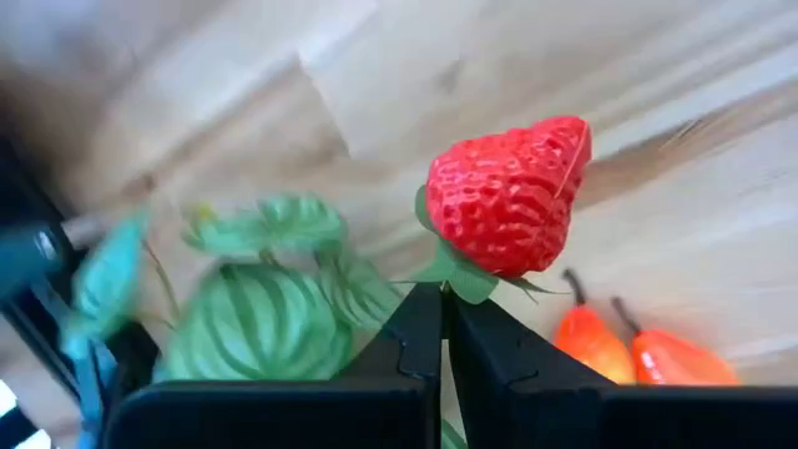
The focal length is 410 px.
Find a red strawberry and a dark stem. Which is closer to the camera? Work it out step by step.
Red strawberry: pixel (505, 176), depth: about 7.8 cm
Dark stem: pixel (619, 307), depth: about 16.2 cm
Compare the depths: 7.8 < 16.2
Closer to the camera: red strawberry
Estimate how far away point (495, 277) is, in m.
0.084
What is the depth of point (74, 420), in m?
0.330
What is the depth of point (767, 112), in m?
0.125
